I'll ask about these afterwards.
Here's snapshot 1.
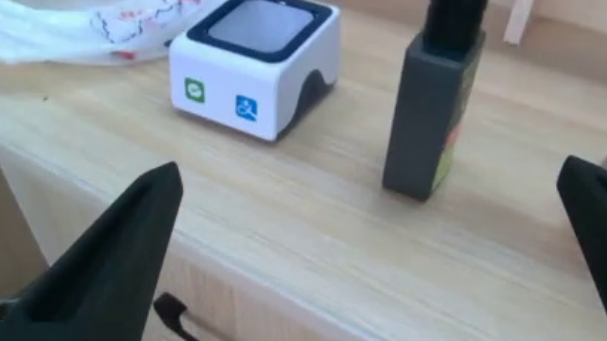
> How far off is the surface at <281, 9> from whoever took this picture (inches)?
Somewhere near 15.8 in.
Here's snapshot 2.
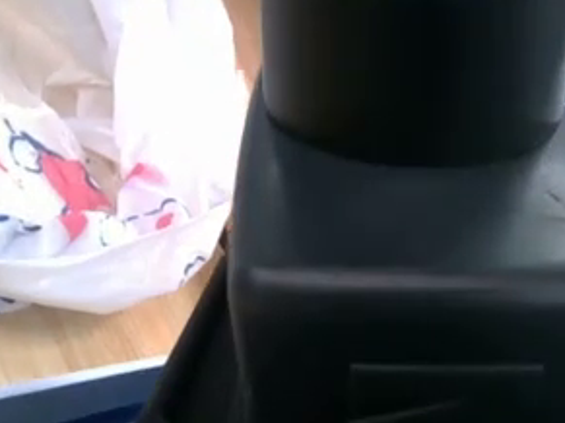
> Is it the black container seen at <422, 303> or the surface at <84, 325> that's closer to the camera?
It's the black container seen at <422, 303>.
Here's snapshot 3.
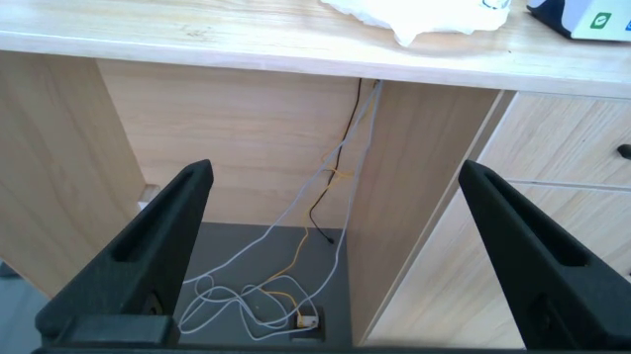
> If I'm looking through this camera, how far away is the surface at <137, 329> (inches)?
That's 2.6 in.
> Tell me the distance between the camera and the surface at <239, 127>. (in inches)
I'd say 38.4 in.
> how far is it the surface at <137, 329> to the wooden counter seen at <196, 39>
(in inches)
Around 12.4 in, point to point.
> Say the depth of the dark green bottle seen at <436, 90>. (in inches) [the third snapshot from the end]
It's roughly 10.7 in from the lens.
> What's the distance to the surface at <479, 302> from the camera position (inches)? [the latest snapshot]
It's about 27.2 in away.
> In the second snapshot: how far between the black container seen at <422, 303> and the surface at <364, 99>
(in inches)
0.8 in or so.
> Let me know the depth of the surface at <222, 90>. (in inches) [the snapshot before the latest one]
Roughly 14.3 in.
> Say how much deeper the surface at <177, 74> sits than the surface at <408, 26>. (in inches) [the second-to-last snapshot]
Looks like 12.2 in.
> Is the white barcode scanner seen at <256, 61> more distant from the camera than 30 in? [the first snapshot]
no
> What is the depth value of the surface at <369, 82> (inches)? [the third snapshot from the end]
It's roughly 17.6 in from the lens.
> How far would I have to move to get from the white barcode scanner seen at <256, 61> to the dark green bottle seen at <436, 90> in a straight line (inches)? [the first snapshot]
Straight line: 5.2 in.
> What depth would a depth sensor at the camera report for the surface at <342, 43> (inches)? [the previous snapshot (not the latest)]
I'd estimate 2.4 in.
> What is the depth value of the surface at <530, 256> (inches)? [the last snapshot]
The camera is 3.6 in from the surface at <530, 256>.
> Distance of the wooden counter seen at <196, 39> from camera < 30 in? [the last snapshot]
yes
